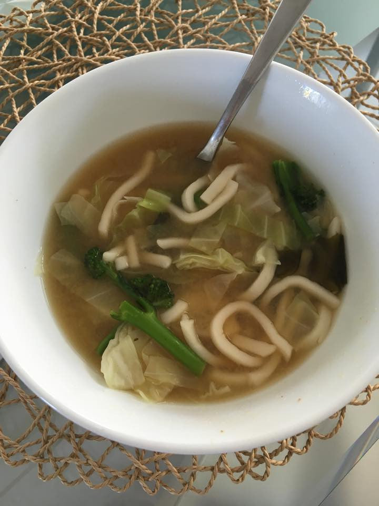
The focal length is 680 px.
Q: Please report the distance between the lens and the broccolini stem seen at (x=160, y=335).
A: 33.6 cm
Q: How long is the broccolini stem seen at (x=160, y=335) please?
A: 5.2 cm
